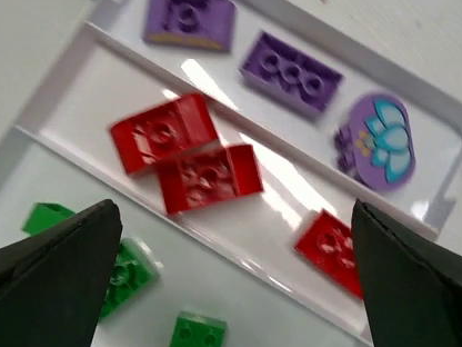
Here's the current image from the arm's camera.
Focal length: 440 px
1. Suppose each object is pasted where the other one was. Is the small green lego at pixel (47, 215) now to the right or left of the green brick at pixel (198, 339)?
right
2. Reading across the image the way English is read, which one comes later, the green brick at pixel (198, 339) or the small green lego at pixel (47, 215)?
the green brick
